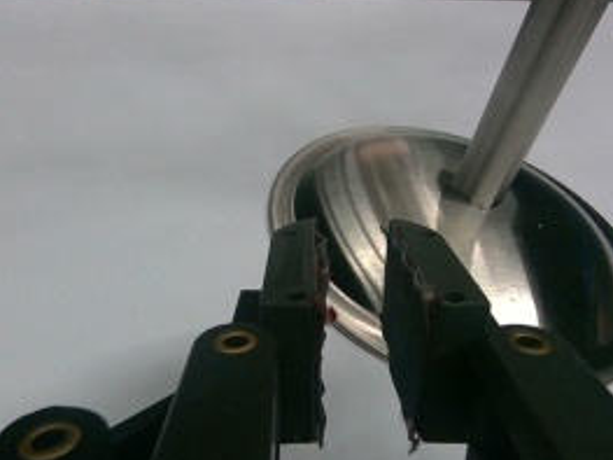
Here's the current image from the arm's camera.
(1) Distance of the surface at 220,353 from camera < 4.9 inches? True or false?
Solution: True.
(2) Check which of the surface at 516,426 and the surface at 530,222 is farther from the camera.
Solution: surface at 530,222
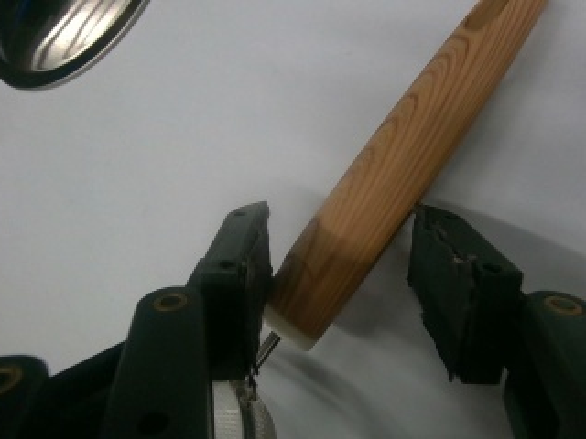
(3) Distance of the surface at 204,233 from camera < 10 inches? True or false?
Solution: True.
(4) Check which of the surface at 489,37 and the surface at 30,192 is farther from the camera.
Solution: surface at 30,192
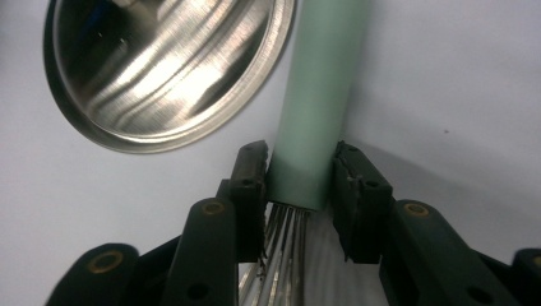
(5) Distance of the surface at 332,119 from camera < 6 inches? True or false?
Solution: True.
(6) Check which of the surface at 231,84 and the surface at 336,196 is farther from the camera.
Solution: surface at 231,84
